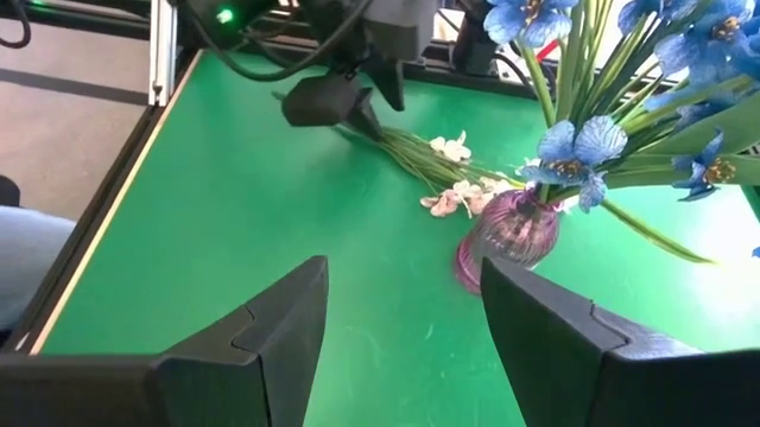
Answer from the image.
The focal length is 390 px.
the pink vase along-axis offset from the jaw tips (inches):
6.8
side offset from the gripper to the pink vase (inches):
3.7 right
